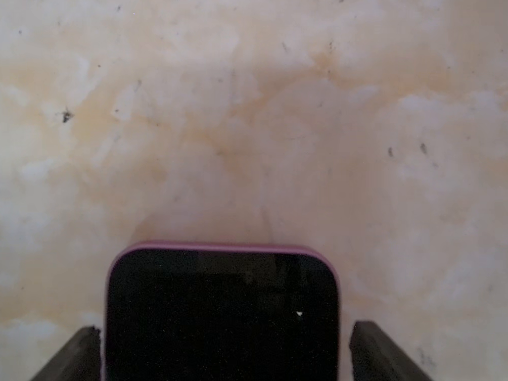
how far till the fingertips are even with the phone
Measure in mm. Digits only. 7
